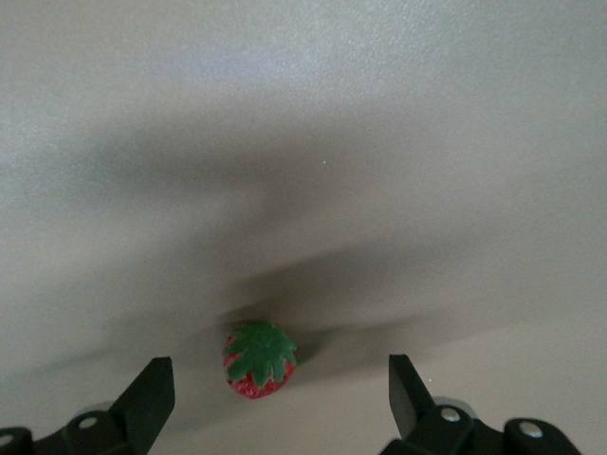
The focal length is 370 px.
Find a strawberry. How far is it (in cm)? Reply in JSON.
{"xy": [260, 362], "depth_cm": 15.0}
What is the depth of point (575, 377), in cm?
18.1
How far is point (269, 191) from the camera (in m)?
0.145
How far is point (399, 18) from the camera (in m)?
0.127
